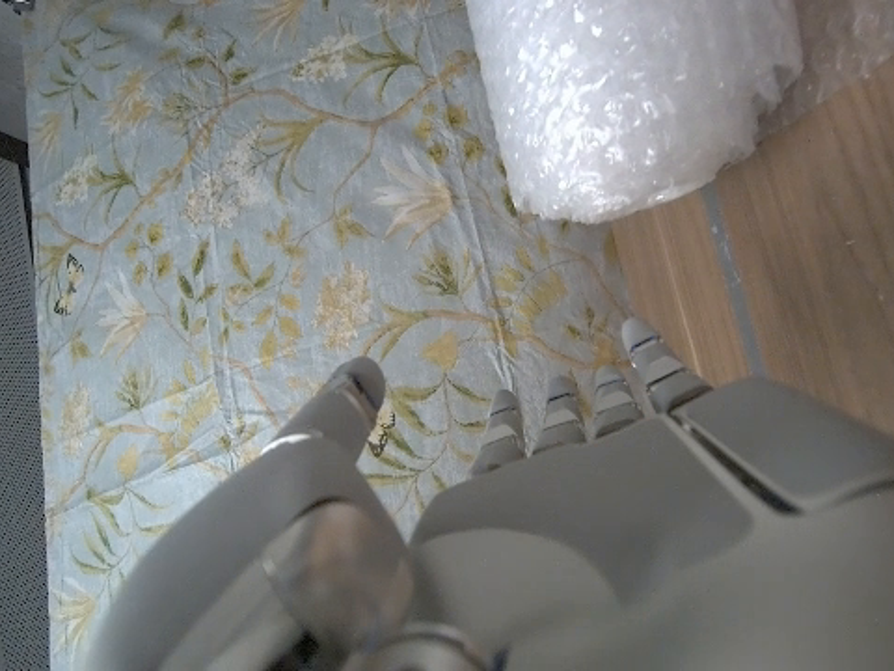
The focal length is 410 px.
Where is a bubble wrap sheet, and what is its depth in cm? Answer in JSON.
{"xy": [632, 84], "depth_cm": 14.3}
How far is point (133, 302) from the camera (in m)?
0.56
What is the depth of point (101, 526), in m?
0.53
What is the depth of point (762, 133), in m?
0.20
